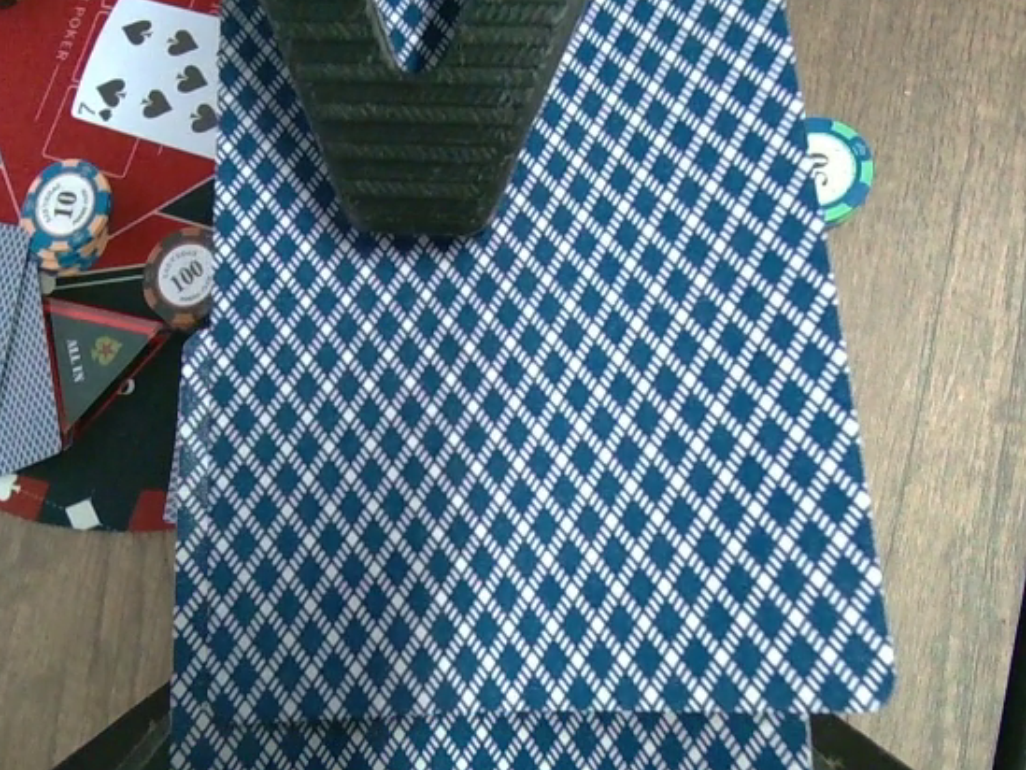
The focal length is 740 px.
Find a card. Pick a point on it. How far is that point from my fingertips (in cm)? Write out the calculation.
Where the fingertips would meet: pixel (473, 690), depth ≈ 9.5 cm
Card: pixel (148, 85), depth ≈ 32.0 cm
Ahead = object depth − fingertip depth = 32.0 − 9.5 = 22.5 cm
Right of the fingertips ≈ -14.2 cm
Down from the fingertips ≈ -18.4 cm
Total distance = √(ahead² + right² + down²) = √(22.5² + (-14.2)² + (-18.4)²) = 32.3 cm
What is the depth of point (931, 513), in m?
0.246
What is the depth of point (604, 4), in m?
0.081
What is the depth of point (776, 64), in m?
0.078
